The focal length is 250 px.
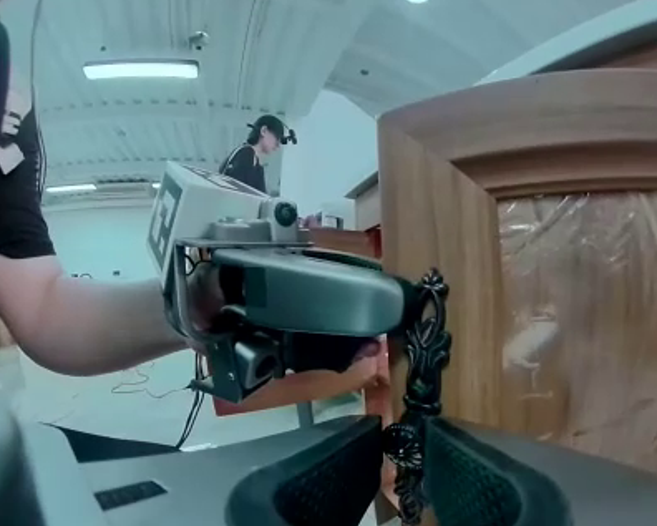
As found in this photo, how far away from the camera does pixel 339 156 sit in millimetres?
3821

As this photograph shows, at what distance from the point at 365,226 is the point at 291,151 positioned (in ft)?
10.54

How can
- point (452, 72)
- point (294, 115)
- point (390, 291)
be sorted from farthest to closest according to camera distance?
point (452, 72)
point (294, 115)
point (390, 291)

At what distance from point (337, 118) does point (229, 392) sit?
454.8 cm

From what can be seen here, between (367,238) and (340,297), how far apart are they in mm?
343

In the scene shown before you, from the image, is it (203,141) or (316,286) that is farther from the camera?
(203,141)

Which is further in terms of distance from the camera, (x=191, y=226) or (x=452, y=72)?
(x=452, y=72)

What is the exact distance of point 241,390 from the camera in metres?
0.15

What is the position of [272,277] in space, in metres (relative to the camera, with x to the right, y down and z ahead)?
(-0.026, 0.007, 0.122)

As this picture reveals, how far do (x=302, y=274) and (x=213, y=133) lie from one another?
454.2 cm

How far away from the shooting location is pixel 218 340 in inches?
6.18

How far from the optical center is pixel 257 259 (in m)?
0.13

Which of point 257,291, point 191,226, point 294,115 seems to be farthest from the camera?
point 294,115

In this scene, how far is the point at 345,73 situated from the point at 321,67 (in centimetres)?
452.4

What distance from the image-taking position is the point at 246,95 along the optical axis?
3010mm

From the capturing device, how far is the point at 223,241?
0.15 meters

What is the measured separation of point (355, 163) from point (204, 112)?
2.30 meters

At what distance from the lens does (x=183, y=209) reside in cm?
14.6

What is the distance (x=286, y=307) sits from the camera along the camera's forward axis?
118mm

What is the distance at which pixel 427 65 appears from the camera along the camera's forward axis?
17.157 feet

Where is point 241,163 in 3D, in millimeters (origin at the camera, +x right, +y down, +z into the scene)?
(-461, -510, 1311)

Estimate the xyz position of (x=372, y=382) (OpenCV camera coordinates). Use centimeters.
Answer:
(7.4, 22.3, 43.1)

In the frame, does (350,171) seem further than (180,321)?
Yes
